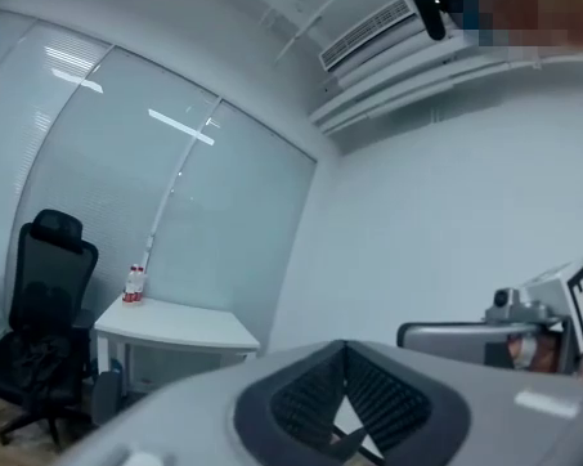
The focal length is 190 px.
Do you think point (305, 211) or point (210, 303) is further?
point (305, 211)

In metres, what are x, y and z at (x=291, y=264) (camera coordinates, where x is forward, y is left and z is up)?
(1.660, 0.004, -0.270)

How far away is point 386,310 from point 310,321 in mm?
668

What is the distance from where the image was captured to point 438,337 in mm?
96

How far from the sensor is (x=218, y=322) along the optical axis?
112.2 cm

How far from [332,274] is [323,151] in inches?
47.65

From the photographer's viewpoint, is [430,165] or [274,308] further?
[274,308]

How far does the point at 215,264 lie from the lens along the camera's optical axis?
1.375 m

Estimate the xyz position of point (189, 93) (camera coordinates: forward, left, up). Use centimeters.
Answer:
(126.5, 79.6, 103.7)

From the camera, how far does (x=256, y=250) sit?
5.013ft

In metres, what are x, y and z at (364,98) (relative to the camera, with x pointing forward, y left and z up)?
(1.376, -0.561, 1.141)

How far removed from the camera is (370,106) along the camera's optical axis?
4.394 feet

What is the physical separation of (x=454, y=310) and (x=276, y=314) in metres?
1.319

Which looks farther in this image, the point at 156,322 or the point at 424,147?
the point at 424,147

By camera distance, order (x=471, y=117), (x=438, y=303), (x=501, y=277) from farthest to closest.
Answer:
(x=471, y=117), (x=438, y=303), (x=501, y=277)

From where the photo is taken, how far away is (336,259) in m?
1.491

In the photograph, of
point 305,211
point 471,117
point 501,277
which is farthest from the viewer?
point 305,211

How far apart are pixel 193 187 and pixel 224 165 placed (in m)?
0.275

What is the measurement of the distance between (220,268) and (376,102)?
1735 millimetres

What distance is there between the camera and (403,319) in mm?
900

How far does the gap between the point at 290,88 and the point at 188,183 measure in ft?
4.219

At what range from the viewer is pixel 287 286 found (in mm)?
1628

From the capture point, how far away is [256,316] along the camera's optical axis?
150.3 cm
